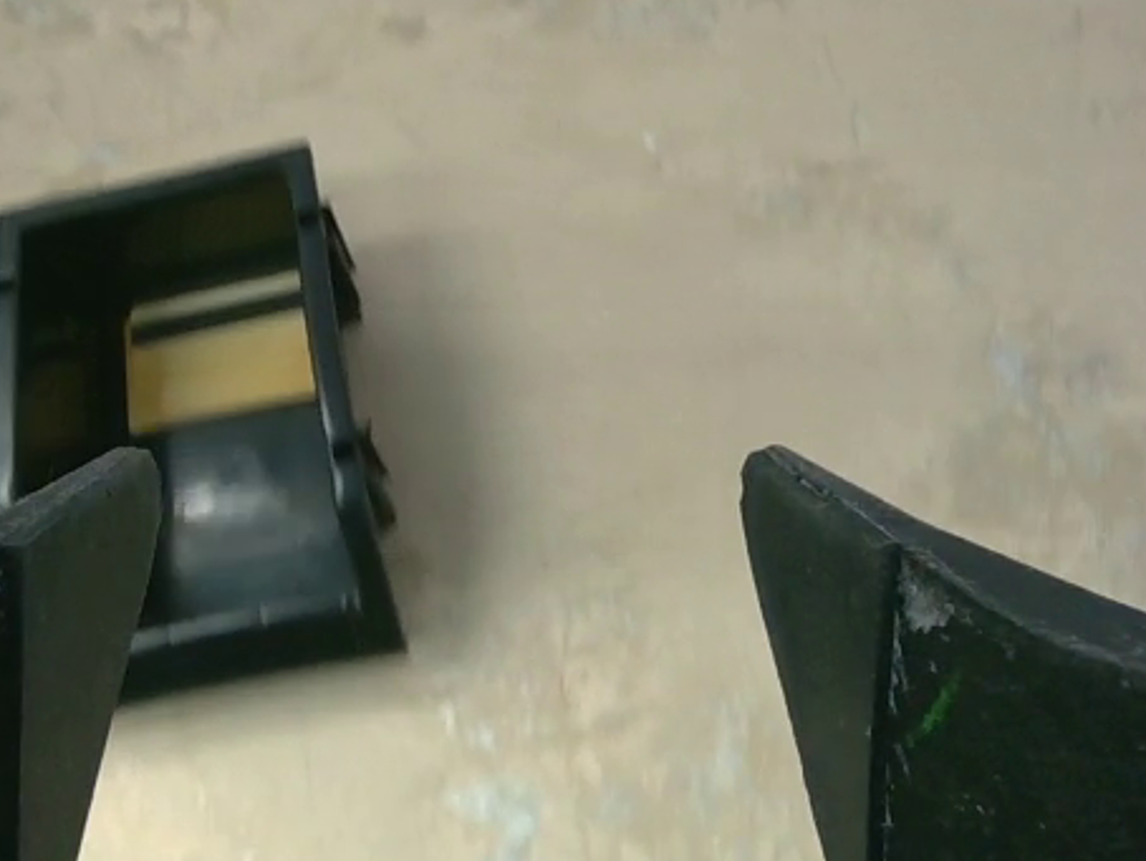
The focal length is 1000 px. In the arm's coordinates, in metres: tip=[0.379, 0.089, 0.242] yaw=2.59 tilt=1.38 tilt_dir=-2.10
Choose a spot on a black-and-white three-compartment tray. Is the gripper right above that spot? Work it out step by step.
Black-and-white three-compartment tray: at (316, 251)
Where the gripper would land: (542, 706)
Gap right in the picture ~ -0.068 m
Gap up in the picture ~ 0.143 m
Picture right, in the arm's axes = (cos(yaw), sin(yaw)) = (cos(2.59), sin(2.59)) = (-0.852, 0.524)
Picture up, in the arm's axes = (-sin(yaw), cos(yaw)) = (-0.524, -0.852)
Move = gap right * picture right + gap up * picture up = -0.068 * (-0.852, 0.524) + 0.143 * (-0.524, -0.852) = (-0.017, -0.157) m
Target = tip + move = (0.379, 0.089) + (-0.017, -0.157) = (0.362, -0.068) m
Distance to move = sqrt((-0.017)**2 + (-0.157)**2) = 0.158 m
Lined up (within 0.02 m)? 0.158 >= 0.02, so no
